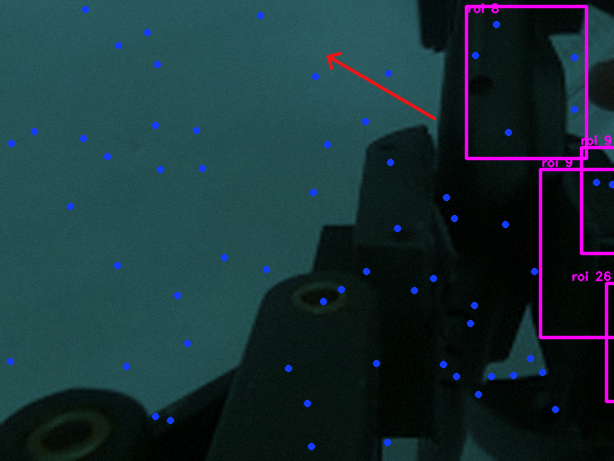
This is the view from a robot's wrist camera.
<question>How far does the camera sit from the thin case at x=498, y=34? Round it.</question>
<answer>9 centimeters.</answer>
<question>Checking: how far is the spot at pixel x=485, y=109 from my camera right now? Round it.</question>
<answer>9 centimeters.</answer>
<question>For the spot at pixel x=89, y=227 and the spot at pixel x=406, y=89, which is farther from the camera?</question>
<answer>The spot at pixel x=406, y=89.</answer>
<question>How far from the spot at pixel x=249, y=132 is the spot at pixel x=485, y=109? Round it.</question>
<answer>19 centimeters.</answer>
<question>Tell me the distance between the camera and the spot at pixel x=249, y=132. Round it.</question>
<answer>27 centimeters.</answer>
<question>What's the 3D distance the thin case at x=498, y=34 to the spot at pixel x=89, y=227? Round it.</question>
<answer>17 centimeters.</answer>
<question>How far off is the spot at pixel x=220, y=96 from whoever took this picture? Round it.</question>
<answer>27 centimeters.</answer>
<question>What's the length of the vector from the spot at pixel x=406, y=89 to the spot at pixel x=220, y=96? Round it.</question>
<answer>8 centimeters.</answer>
